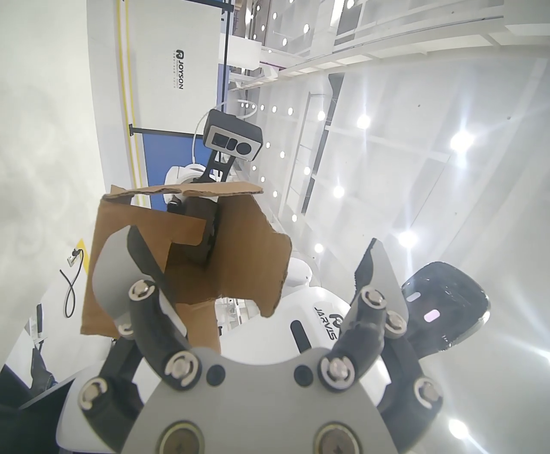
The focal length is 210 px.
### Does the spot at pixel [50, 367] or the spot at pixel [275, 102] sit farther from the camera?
the spot at pixel [275, 102]

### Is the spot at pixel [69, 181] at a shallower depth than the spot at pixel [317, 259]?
yes

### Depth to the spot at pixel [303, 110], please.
624.8 cm

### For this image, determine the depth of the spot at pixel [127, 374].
7.1 cm

